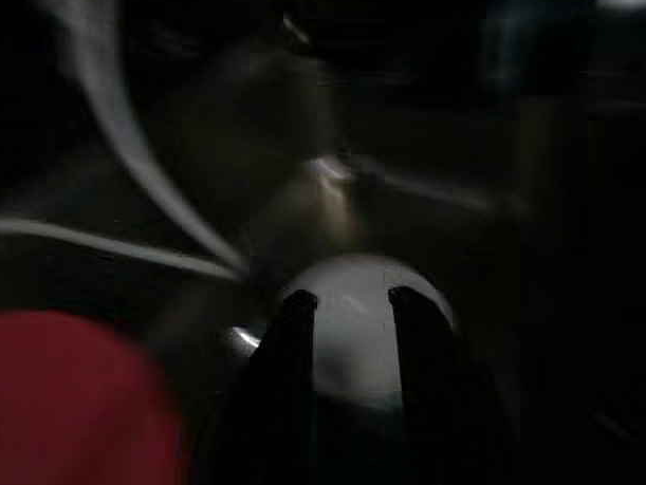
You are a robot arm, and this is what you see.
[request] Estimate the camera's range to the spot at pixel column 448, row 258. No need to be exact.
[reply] Roughly 49 cm from the viewpoint.
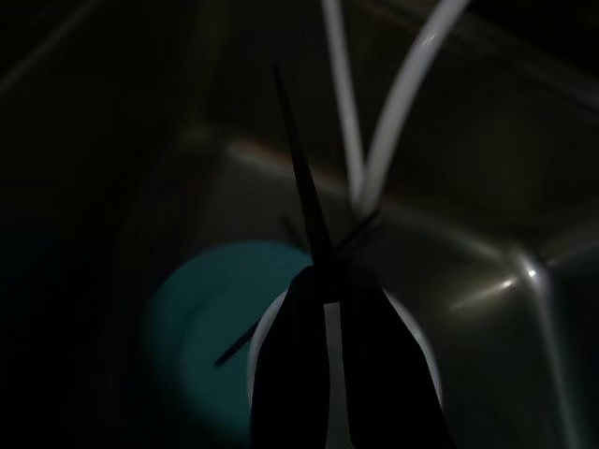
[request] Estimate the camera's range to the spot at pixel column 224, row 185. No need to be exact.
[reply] Roughly 35 cm from the viewpoint.
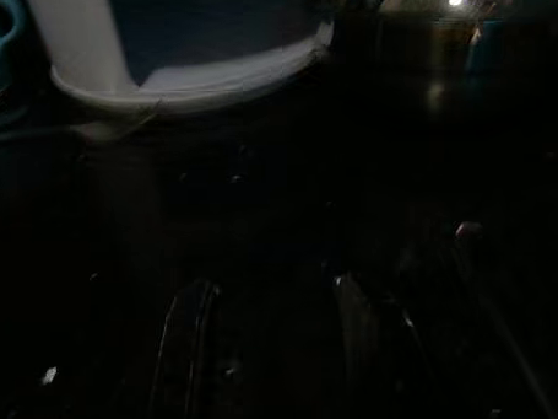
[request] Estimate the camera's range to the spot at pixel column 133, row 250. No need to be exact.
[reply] Roughly 25 cm from the viewpoint.
